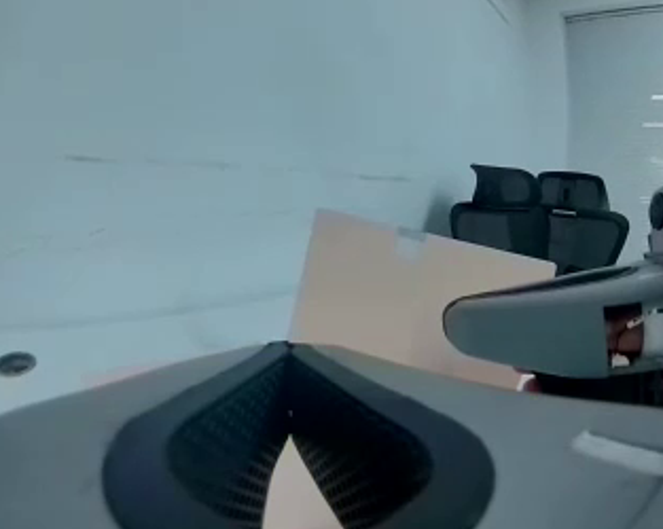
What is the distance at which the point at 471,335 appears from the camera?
13.6 centimetres

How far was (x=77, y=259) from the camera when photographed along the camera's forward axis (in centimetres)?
46.4

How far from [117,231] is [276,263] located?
0.368m

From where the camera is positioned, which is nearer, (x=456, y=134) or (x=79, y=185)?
(x=79, y=185)

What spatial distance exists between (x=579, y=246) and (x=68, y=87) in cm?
170.2

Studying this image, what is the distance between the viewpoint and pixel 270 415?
10.4 cm

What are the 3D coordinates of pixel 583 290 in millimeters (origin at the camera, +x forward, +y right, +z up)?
(99, 87, -13)

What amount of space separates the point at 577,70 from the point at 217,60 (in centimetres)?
252.9

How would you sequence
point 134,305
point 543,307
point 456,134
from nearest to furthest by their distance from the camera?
1. point 543,307
2. point 134,305
3. point 456,134

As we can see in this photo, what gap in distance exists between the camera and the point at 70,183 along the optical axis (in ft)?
1.389

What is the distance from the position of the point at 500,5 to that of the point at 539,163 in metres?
1.145

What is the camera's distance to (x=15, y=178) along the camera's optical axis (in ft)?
1.174

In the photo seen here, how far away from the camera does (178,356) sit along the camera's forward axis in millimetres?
491

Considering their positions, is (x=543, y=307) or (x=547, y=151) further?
(x=547, y=151)

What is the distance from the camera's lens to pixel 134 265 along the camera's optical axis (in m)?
0.540

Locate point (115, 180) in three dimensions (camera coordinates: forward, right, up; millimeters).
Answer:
(474, -382, 135)

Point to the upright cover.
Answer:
(397, 290)

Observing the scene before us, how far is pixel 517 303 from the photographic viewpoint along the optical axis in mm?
117
